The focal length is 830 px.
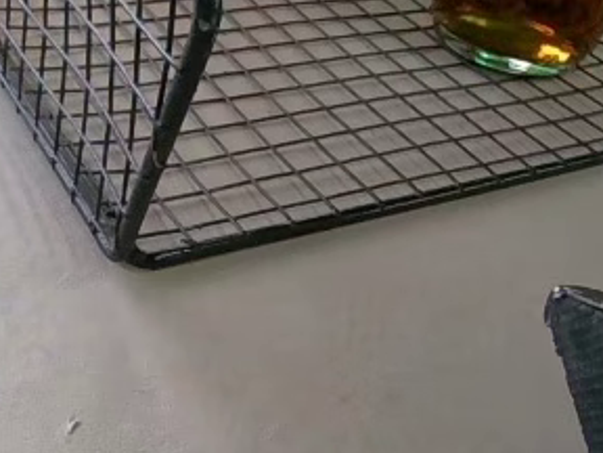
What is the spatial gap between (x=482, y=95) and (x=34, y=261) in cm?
15.9

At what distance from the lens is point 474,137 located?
0.817ft

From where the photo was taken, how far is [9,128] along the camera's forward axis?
203 millimetres

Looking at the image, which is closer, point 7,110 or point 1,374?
point 1,374

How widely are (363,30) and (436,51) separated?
0.085 feet

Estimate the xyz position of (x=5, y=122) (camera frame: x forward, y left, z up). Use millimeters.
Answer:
(205, 76, 27)

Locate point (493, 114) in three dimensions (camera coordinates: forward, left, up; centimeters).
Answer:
(26.4, -5.8, 3.4)

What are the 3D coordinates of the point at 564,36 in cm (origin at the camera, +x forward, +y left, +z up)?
(27.8, -8.2, 6.0)

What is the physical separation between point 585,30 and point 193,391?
0.19m

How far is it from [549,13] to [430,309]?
0.13 meters

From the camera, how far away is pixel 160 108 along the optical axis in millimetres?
159

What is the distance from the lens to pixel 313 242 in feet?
0.64

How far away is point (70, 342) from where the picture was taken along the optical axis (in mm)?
156

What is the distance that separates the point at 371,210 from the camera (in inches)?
8.08

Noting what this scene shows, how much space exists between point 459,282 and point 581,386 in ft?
0.31

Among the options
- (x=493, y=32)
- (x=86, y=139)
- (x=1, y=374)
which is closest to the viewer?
(x=1, y=374)

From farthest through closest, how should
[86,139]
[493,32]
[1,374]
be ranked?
[493,32] > [86,139] > [1,374]

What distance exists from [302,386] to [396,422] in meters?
0.02

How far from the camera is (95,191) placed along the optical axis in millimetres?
186

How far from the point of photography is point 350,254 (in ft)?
0.63

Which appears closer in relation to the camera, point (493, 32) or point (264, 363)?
point (264, 363)

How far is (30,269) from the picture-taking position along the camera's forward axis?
0.553ft
